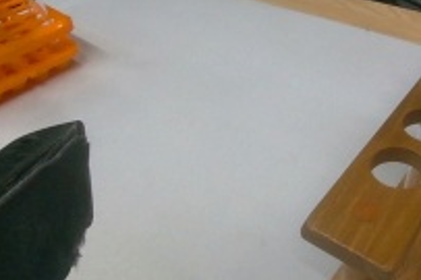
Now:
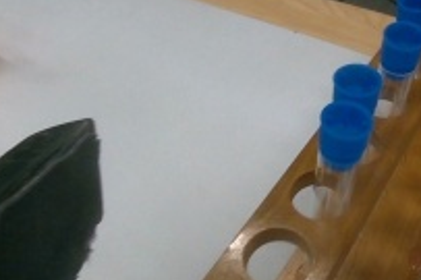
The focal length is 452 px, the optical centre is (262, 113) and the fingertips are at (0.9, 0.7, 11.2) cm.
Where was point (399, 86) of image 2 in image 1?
out of view
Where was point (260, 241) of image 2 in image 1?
[379, 159]
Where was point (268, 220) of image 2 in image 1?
[386, 142]
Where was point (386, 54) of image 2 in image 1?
out of view
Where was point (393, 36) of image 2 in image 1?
out of view
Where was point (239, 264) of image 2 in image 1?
[367, 168]
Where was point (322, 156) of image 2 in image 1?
out of view
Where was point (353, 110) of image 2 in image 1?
out of view
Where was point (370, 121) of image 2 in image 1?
out of view
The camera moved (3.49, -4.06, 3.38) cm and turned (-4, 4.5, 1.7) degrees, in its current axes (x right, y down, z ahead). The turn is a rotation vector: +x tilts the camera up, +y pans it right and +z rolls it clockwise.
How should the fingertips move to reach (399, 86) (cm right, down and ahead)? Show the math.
Match in image 1: out of view, so can't triangulate
Estimated depth: about 18.1 cm
Right of the camera = (x - centre x) * depth / focal length = (399 - 262) * 18.1 / 452 = 5.5 cm
Down from the camera = (y - centre y) * depth / focal length = (86 - 113) * 18.1 / 452 = -1.1 cm
Offset = (right, down, depth) - fingertips = (5.5, -1.1, 18.1) - (0.9, 0.7, 11.2) = (4.6, -1.8, 6.9) cm
Would the fingertips close on that exact spot? no
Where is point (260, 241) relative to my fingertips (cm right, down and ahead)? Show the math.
Match in image 1: (379, 159)
Lens distortion: small
Corrected for the turn = (379, 159) rotated by (4, -4.5, -1.7) degrees = (342, 124)
Shift in y = 124 - 241 = -117 px
Pixels from centre = 124 - 113 = 11 px
Depth = (focal length * move down - pixels from centre * move ahead) / shift = (452 * (-4.06) - 11 * 3.38) / (-117) = (-1835.12 - 37.18) / (-117) = -1872.3 / (-117) = 16.0 cm
Right of the camera = (x - centre x) * depth / focal length = (260 - 262) * 16.0 / 452 = -0.1 cm
Down from the camera = (y - centre y) * depth / focal length = (241 - 113) * 16.0 / 452 = 4.5 cm
Offset = (right, down, depth) - fingertips = (-0.1, 4.5, 16.0) - (0.9, 0.7, 11.2) = (-1.0, 3.8, 4.8) cm
Would the fingertips close on that exact spot? no
